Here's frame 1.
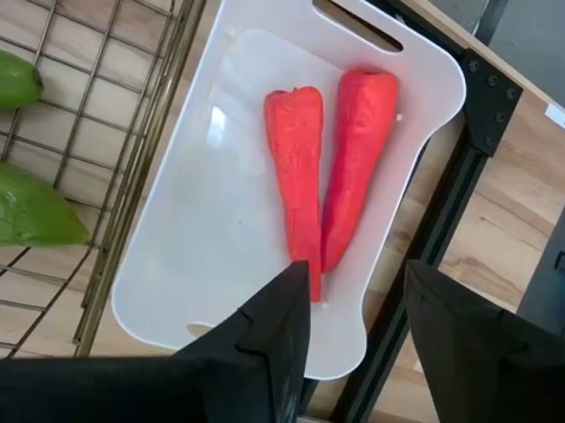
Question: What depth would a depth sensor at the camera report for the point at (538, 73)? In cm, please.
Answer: 133.2

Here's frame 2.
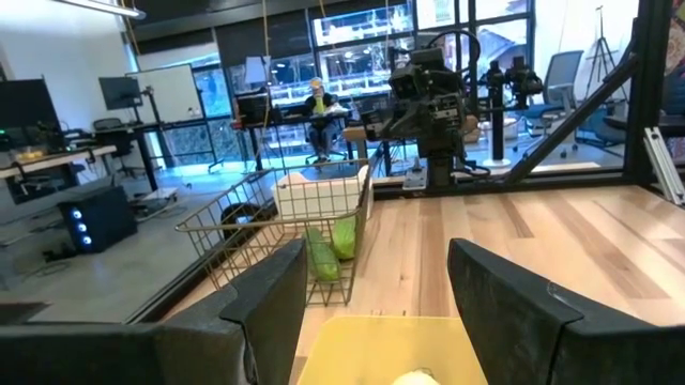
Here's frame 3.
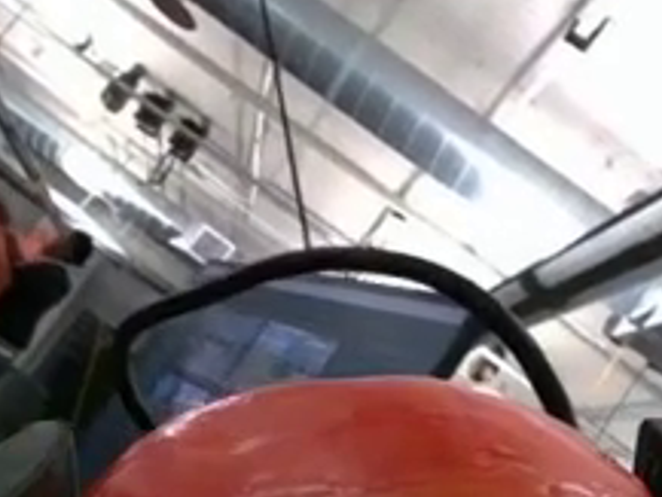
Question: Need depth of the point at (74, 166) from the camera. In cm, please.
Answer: 479.6

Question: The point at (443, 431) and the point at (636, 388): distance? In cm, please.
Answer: 423.6

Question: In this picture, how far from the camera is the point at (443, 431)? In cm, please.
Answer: 9.1

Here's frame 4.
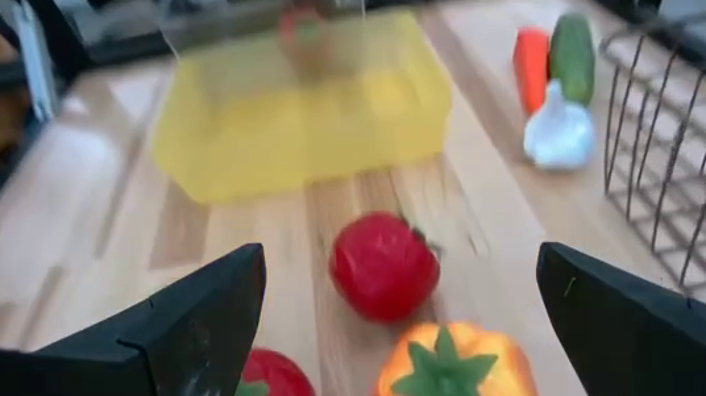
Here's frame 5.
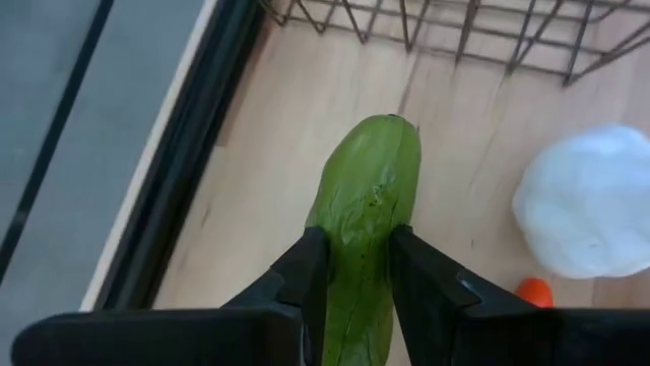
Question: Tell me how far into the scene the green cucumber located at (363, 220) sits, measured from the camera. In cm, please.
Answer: 10.1

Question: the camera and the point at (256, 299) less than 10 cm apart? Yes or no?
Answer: Yes

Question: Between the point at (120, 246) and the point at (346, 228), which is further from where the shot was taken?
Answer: point at (120, 246)

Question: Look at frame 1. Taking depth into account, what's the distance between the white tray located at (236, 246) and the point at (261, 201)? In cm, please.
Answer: 3.6

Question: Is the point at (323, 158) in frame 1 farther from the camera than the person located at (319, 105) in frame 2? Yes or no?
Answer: No

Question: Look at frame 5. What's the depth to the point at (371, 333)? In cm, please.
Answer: 10.5

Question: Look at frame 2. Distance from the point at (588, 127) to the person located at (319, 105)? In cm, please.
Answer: 275.9

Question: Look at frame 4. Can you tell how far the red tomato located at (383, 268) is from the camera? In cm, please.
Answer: 24.3

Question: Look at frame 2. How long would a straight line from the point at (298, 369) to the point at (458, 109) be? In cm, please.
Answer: 43.4

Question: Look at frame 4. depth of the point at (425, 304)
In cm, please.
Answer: 28.3

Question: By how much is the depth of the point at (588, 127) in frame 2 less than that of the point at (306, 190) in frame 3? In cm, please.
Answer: 172.0

